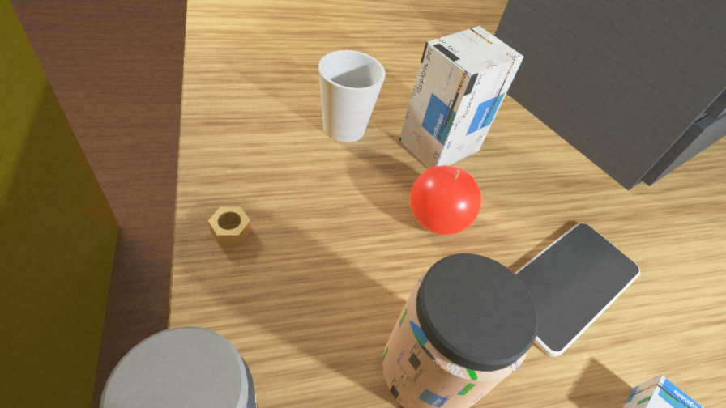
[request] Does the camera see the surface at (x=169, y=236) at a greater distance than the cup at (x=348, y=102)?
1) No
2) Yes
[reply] 2
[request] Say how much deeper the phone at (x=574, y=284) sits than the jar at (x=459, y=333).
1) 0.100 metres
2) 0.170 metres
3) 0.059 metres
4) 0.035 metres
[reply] 2
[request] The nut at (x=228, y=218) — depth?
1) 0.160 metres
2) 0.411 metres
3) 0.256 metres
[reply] 2
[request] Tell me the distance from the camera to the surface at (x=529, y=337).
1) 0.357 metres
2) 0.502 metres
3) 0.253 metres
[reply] 3
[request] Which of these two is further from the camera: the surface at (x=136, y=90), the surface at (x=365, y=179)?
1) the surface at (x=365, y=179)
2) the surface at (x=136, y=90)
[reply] 2
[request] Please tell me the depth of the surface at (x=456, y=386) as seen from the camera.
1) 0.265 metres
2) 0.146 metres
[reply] 1
